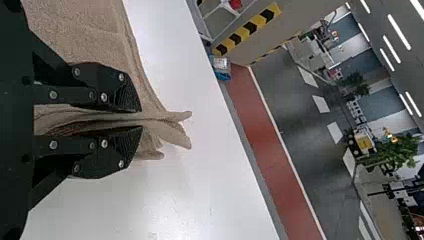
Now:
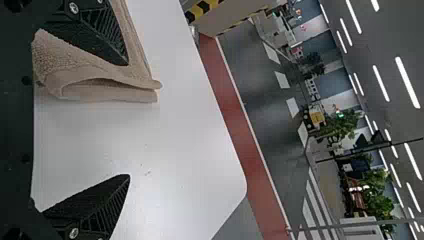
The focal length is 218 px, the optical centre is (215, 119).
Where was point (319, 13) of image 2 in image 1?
[358, 32]
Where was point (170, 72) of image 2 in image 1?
[189, 130]
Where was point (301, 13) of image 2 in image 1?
[338, 34]
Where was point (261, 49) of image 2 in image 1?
[296, 74]
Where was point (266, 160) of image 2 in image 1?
[308, 194]
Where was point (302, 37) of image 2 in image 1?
[340, 58]
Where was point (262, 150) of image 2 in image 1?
[303, 182]
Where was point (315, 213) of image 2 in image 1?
out of view
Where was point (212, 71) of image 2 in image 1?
[245, 100]
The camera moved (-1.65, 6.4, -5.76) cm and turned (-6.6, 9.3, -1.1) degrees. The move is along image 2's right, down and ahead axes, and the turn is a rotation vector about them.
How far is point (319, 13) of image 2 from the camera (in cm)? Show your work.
Match in image 1: (358, 32)
Lens distortion: small
Corrected for the turn = (358, 32) rotated by (6.6, -9.3, 1.1) degrees = (319, 13)
Disparity in x = 319 - 319 = 0 px, too small to triangulate
Estimated depth: about 1156.3 cm
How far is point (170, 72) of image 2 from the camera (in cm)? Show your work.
Match in image 1: (189, 130)
Lens distortion: small
Corrected for the turn = (189, 130) rotated by (6.6, -9.3, 1.1) degrees = (152, 104)
Disparity in y = 104 - 72 = 32 px
Pixels from centre = 104 - 119 = -15 px
Depth = (focal length * move down - pixels from centre * move ahead) / disparity = (218 * 6.4 - (-15) * (-5.76)) / 32 = (1395.2 - 86.4) / 32 = 1308.8 / 32 = 40.9 cm
